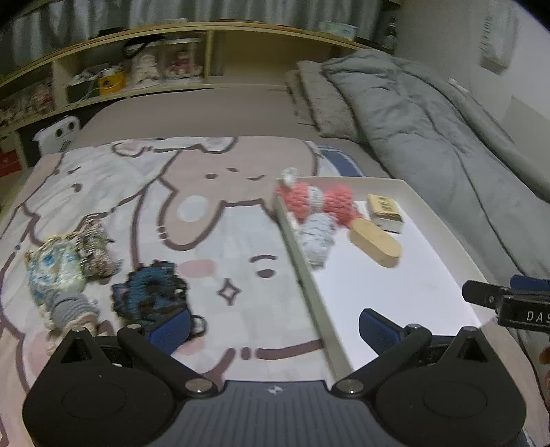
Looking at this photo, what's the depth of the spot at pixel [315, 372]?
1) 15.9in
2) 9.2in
2

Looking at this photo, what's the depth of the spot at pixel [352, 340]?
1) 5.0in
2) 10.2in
2

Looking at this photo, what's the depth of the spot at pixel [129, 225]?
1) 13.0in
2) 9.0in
1

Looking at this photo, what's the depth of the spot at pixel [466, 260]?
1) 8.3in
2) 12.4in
2

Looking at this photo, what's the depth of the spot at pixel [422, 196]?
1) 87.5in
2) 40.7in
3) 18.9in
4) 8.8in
3

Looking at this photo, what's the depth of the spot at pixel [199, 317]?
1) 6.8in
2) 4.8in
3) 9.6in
3

